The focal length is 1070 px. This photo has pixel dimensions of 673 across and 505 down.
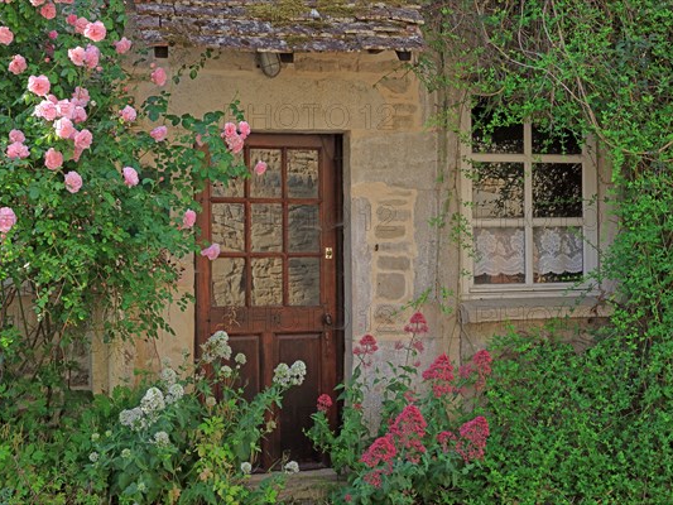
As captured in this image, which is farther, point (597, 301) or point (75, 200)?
point (597, 301)

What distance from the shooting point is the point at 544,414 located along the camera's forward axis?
6.62m

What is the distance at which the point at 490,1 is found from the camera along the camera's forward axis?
699 centimetres

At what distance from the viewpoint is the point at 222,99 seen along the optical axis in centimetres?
678

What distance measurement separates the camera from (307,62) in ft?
22.6

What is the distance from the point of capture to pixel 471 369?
264 inches

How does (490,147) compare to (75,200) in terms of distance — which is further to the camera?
(490,147)

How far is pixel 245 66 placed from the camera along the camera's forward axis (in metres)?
6.82

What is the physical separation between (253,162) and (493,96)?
168 cm

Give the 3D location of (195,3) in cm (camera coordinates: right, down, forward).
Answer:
(-81, -143, 613)

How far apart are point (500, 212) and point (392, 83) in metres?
1.22

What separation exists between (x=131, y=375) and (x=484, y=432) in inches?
84.7

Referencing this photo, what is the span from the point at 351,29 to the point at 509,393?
8.04 ft

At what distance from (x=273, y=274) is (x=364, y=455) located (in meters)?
1.66

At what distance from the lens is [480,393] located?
7.01 metres

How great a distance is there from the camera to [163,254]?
6124 mm

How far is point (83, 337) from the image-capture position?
20.0 feet

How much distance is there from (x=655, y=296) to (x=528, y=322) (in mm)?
950

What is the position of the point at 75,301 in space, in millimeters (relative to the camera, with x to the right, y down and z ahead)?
(-1301, 242, 5341)

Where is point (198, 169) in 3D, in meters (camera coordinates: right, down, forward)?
(-0.74, -0.44, 5.75)
